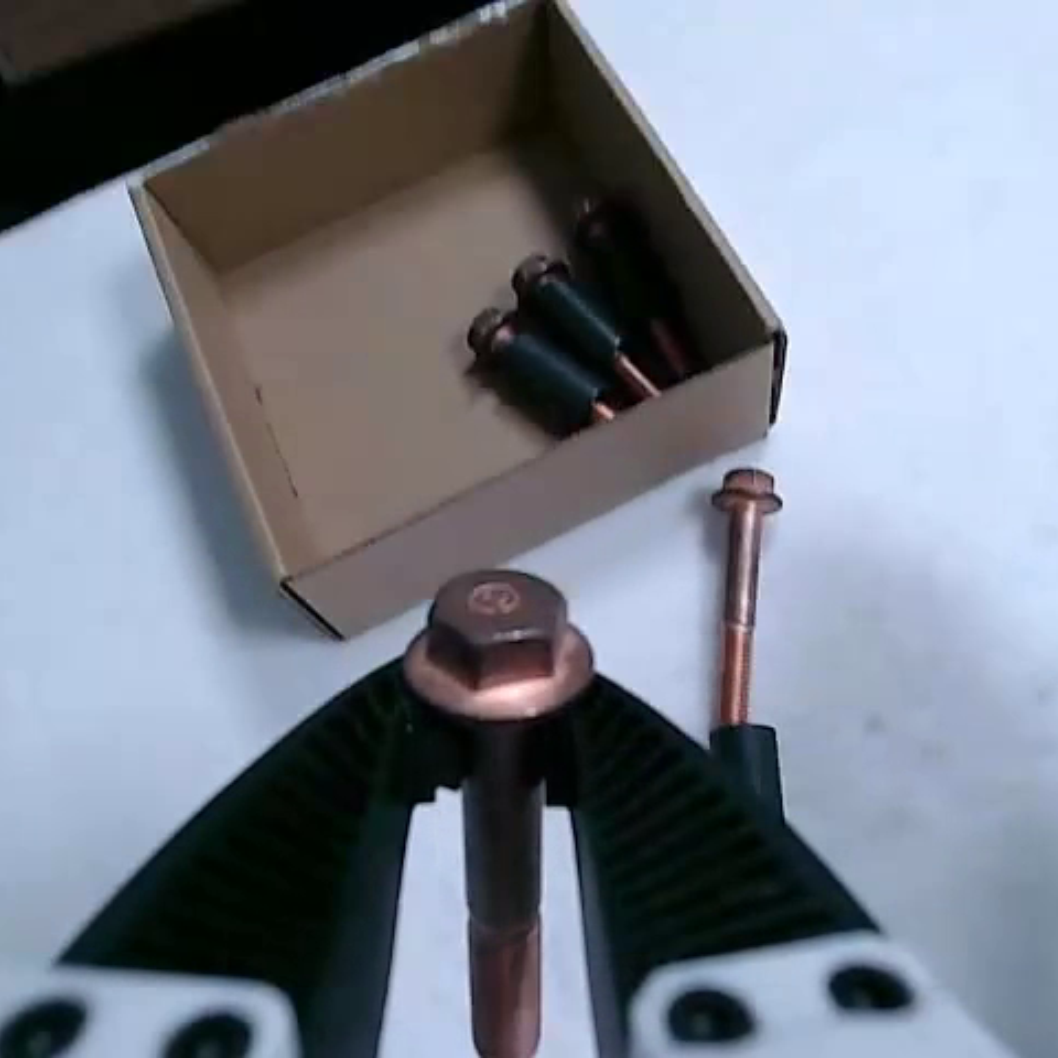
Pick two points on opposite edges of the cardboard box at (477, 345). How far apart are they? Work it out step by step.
Actual size ≈ 16.8 cm
Edges: (346, 73), (566, 529)
Size in pixels = √((566 - 346)² + (529 - 73)²) = 506 px
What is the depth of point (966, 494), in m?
0.30
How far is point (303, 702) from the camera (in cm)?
30.1
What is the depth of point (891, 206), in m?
0.35
